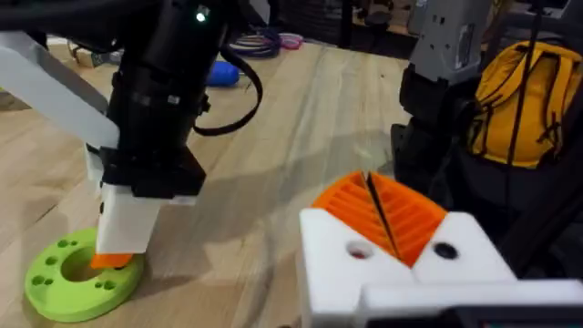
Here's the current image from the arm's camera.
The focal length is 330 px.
line length the disc located at (55, 282) to the surface at (212, 306):
5.1 inches
distance the surface at (72, 169) to the surface at (322, 114):
15.3 inches
the disc located at (55, 282) distance from viewpoint:
10.7 inches
the surface at (30, 279) observed depth:
10.6 inches
the surface at (346, 247) camera distance:
5.3 inches
the surface at (72, 169) depth:
16.1 inches
